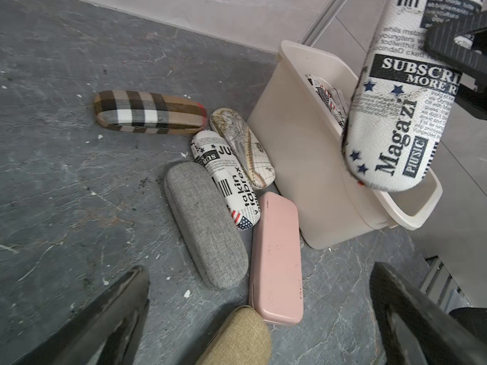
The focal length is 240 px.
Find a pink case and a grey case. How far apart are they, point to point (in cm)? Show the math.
Pink case: at (275, 297), depth ≈ 29.3 cm
Grey case: at (204, 220), depth ≈ 29.4 cm
Offset across the image ≈ 12.6 cm
Depth offset = 29.4 - 29.3 = 0.1 cm
Total distance = √(offset across the image² + depth offset²) = √(12.6² + 0.1²) = 12.6 cm
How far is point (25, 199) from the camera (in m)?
0.239
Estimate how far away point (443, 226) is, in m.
0.616
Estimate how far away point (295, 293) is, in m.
0.312
